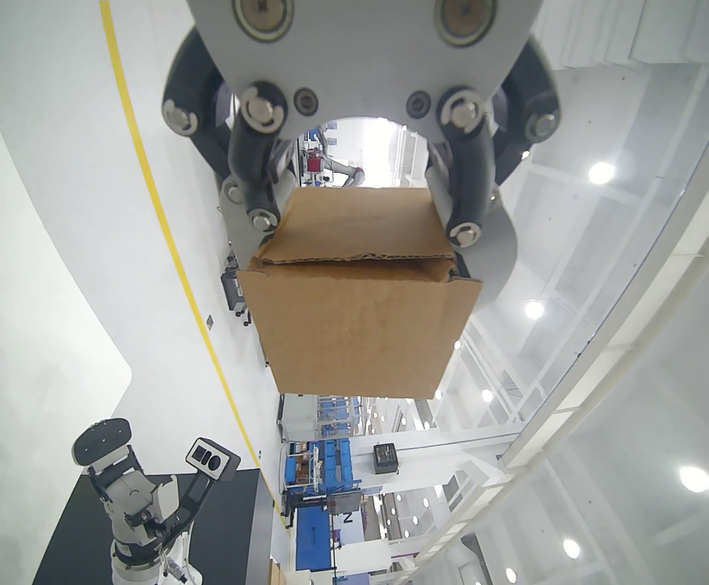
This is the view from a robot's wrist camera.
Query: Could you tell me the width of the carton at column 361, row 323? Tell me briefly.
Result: In reality, the carton at column 361, row 323 is 3 inches wide.
